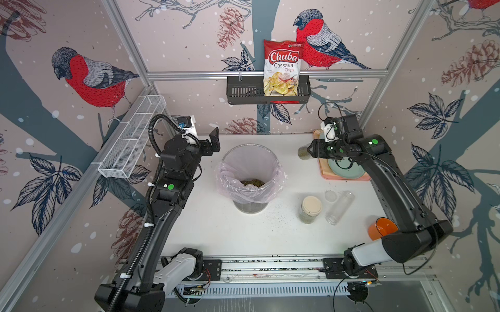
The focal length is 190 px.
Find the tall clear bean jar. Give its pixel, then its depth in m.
(331, 218), 0.850 m
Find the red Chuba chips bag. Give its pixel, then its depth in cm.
(280, 77), 89.0 cm
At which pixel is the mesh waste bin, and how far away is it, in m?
(252, 207), 0.850 m
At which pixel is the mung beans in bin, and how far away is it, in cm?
(255, 182), 99.7 cm
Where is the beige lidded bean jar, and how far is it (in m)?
(311, 206), 0.771 m
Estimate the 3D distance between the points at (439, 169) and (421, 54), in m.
0.54
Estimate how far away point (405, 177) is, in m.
0.87
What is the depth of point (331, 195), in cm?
96.5
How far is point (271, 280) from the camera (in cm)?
72.9
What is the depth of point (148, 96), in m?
0.93
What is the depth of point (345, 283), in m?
0.72
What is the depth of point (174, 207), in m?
0.46
